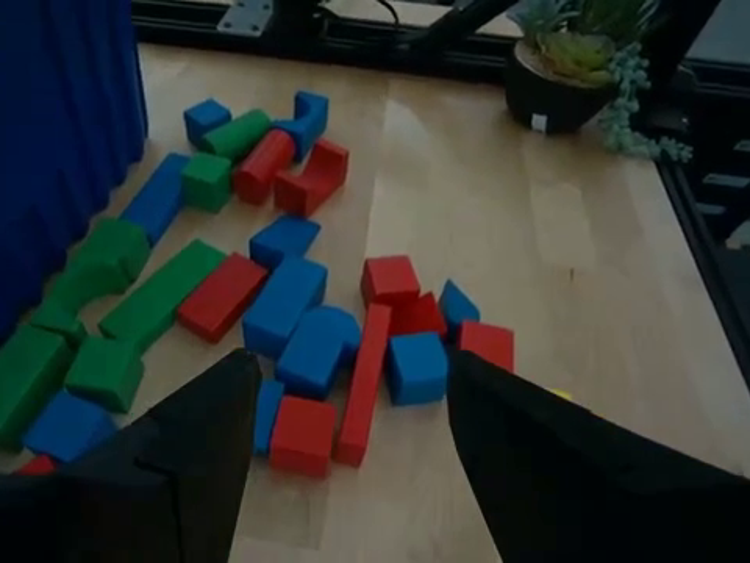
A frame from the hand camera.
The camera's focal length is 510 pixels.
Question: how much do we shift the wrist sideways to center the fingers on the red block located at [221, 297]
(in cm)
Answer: Left 6.7 centimeters.

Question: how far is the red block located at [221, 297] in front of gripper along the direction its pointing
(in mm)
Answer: Roughly 203 millimeters.

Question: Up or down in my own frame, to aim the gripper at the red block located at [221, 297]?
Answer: Down.

